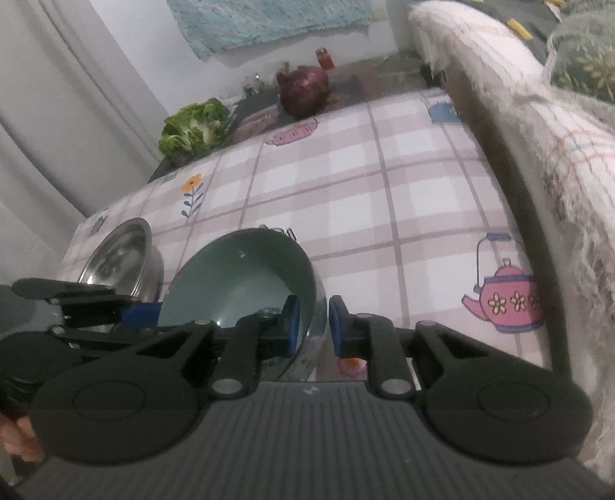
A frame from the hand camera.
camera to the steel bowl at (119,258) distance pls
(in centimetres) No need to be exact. Roughly 30 cm.
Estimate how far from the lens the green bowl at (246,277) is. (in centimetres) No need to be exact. Roughly 18 cm.
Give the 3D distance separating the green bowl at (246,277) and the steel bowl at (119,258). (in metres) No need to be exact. Roughly 0.23 m.
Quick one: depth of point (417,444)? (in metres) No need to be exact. Roughly 0.04 m.
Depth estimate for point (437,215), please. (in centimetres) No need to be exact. Roughly 20 cm.
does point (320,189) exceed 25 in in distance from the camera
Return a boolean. False
